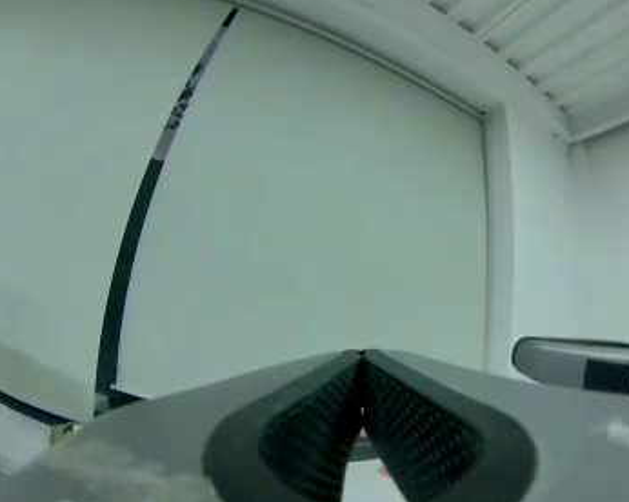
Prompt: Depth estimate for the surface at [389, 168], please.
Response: That's 1.27 metres.

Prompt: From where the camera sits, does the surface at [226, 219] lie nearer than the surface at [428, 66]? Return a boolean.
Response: True

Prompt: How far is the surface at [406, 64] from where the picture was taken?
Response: Looks like 1.32 metres.

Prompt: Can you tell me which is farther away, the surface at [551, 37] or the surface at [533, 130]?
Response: The surface at [533, 130] is farther.

